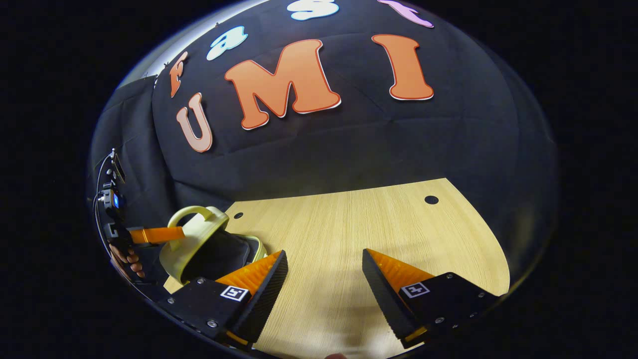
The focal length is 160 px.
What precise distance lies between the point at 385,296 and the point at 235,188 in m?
0.768

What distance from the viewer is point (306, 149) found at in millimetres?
523

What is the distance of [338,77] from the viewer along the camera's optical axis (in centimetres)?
35.2

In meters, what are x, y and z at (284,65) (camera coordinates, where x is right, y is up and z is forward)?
(-0.109, 0.401, 0.338)

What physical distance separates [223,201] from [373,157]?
0.780m

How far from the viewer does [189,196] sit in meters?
0.720

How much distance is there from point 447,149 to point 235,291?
2.182 feet

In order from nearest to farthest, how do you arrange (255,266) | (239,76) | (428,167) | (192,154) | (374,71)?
(255,266) → (374,71) → (239,76) → (428,167) → (192,154)

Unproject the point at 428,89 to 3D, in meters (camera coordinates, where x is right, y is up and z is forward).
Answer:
(0.326, 0.329, 0.320)

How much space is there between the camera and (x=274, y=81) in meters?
0.373

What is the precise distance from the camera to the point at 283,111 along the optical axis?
43.8 centimetres

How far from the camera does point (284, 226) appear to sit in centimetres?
53.6

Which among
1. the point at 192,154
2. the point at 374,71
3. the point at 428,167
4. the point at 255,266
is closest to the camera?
the point at 255,266

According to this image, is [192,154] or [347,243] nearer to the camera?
[347,243]

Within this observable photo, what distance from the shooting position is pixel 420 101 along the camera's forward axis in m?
0.355

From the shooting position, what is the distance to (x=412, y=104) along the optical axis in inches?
14.46

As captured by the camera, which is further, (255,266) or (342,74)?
(342,74)

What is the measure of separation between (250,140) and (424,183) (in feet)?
2.251

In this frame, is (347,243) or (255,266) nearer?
(255,266)

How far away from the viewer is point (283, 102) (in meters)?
0.419

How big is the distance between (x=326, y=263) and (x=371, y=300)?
16.4 cm

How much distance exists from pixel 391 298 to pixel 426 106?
53.8 centimetres

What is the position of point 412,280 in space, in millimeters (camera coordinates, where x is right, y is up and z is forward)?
(62, -75, 78)
